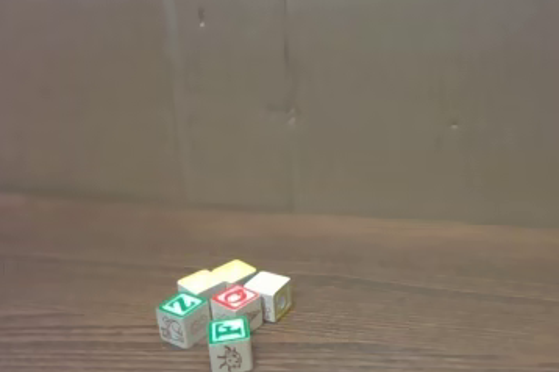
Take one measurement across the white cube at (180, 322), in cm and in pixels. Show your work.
Real size ≈ 4.1 cm
Edge pixels: (175, 344), (188, 294)
Size in pixels = √((188 - 175)² + (344 - 294)²) = 52 px
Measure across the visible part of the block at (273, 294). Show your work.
Real size ≈ 4.1 cm
Edge pixels: (261, 272), (285, 313)
Size in pixels = √((285 - 261)² + (313 - 272)²) = 48 px
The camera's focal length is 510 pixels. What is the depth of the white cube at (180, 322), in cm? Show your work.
Distance = focal length × real size / size in pixels = 510 × 4.1 / 52 = 40.2 cm
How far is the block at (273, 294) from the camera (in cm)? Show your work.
Distance = focal length × real size / size in pixels = 510 × 4.1 / 48 = 43.6 cm
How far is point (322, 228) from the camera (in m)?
0.617
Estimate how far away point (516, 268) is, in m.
0.530
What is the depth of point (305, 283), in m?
0.500
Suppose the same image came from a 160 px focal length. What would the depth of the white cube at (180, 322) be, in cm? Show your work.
Distance = focal length × real size / size in pixels = 160 × 4.1 / 52 = 12.6 cm
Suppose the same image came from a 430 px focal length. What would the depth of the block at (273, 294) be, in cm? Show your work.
Distance = focal length × real size / size in pixels = 430 × 4.1 / 48 = 36.7 cm
